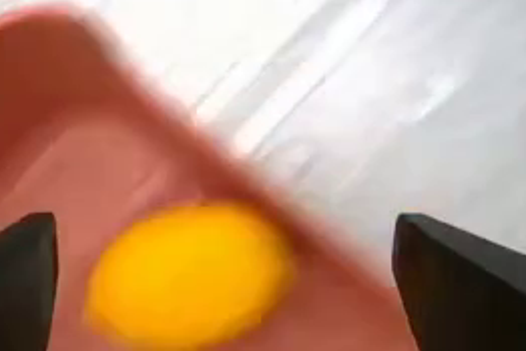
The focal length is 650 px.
Query: What is the real-world size of the lemon near x=193, y=273 at its longest (millimetres)?
Result: 66
Query: width check, the lemon near x=193, y=273 vs 30 mm: is it wider
Return a boolean.
Result: true
